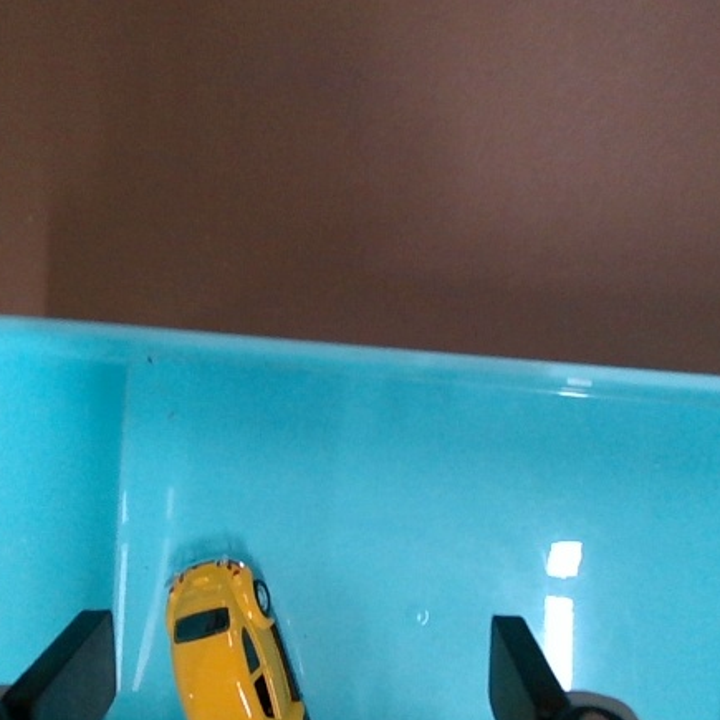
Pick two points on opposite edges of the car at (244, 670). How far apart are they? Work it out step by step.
Physical span ≈ 5.1 cm
Endpoints: (177, 693), (287, 657)
Span in pixels = √((287 − 177)² + (693 − 657)²) = 116 px
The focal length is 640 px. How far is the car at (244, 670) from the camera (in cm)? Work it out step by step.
Distance = focal length × physical span ÷ span in pixels = 640 × 5.1 ÷ 116 = 28.1 cm
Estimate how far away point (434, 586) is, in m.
0.295
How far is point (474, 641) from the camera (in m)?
0.294
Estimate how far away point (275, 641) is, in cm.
29.6
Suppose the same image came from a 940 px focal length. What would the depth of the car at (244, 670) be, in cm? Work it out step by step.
Distance = focal length × physical span ÷ span in pixels = 940 × 5.1 ÷ 116 = 41.3 cm
